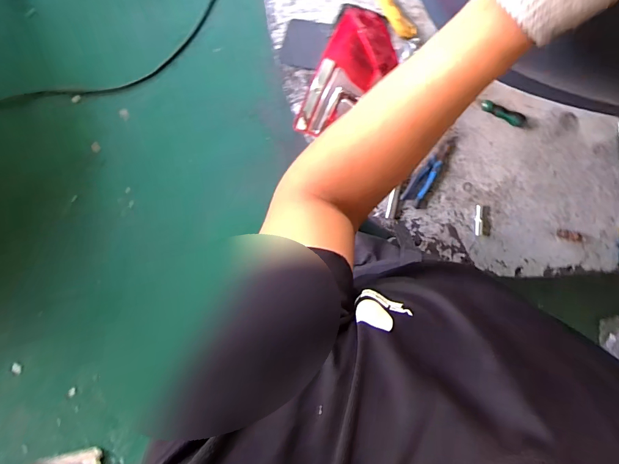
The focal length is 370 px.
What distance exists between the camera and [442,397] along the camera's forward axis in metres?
0.210

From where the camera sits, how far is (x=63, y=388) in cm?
165.8

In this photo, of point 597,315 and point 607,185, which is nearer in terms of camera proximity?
point 607,185

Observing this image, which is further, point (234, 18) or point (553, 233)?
point (234, 18)

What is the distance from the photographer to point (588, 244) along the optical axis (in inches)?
36.17

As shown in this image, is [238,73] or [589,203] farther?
[238,73]

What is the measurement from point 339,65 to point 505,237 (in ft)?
2.007

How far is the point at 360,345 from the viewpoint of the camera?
235 mm

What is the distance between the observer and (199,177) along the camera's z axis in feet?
6.055

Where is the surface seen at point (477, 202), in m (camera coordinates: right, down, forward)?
(0.441, -0.077, 0.939)

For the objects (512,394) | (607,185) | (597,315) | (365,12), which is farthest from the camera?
(597,315)

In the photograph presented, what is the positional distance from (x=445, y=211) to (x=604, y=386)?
2.435ft

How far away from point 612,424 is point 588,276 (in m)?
1.529

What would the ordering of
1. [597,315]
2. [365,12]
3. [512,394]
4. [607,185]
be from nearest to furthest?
[512,394]
[365,12]
[607,185]
[597,315]

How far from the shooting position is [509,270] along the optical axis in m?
0.970

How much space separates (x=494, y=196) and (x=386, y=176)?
0.705 meters

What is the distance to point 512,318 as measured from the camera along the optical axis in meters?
0.328

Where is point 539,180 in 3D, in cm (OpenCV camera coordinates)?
(60.1, -13.5, 92.1)

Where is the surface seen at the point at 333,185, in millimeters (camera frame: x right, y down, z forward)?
(24, -44, 356)

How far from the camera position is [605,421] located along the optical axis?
0.703 ft

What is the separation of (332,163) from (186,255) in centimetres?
175.5

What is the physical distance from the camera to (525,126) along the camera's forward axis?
0.893m

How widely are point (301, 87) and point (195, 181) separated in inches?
40.97
